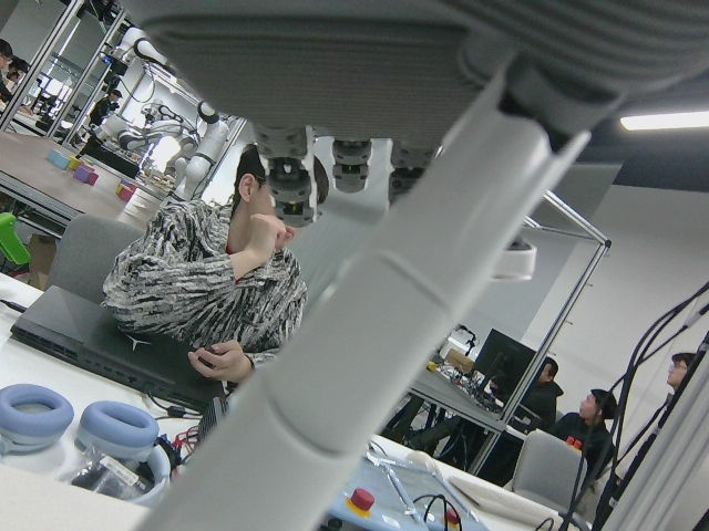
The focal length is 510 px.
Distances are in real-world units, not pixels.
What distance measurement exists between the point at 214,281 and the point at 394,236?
3.251ft

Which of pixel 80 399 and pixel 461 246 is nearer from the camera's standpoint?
pixel 461 246

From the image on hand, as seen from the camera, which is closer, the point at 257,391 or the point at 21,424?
the point at 257,391

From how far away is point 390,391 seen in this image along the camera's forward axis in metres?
0.065

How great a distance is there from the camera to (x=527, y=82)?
2.73 inches

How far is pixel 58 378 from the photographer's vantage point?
74.5 centimetres

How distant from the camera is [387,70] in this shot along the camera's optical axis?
0.087m

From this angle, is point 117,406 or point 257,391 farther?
point 117,406

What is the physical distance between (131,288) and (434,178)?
0.980 m

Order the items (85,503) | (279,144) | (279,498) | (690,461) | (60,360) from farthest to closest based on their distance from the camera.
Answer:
(60,360) > (690,461) > (85,503) > (279,144) > (279,498)

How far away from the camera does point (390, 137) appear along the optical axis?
0.109 metres

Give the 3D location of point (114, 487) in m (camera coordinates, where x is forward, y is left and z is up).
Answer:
(0.555, 0.262, -0.244)

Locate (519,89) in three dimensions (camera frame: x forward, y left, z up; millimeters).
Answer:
(70, -22, 24)

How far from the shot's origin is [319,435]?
0.204 feet

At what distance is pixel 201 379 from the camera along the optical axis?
0.975 meters

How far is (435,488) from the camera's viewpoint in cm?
111.6

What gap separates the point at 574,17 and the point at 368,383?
5.2cm

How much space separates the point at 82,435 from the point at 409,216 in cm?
67.9

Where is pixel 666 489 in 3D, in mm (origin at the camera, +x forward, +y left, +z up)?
(648, -394, -288)

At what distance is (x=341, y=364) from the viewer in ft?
0.206

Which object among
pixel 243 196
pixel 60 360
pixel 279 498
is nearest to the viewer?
pixel 279 498

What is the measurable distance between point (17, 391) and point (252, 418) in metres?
0.651

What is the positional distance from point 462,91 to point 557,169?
2.7 cm
